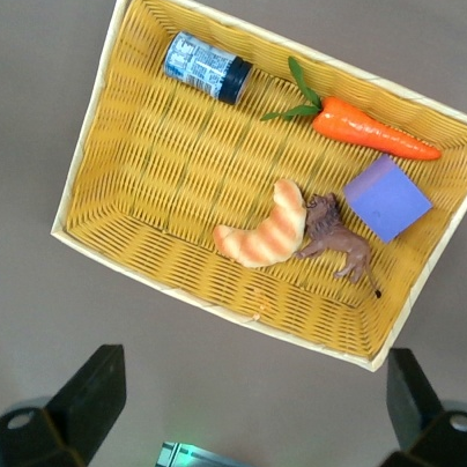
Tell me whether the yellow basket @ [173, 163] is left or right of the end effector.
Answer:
Left
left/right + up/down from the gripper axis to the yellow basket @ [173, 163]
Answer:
Left 11.9 centimeters / up 5.5 centimeters
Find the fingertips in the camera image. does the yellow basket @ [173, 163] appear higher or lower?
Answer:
Higher
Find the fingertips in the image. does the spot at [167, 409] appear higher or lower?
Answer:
Lower
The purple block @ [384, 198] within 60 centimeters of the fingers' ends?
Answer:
Yep
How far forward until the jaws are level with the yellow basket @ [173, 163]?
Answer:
35.7 centimeters
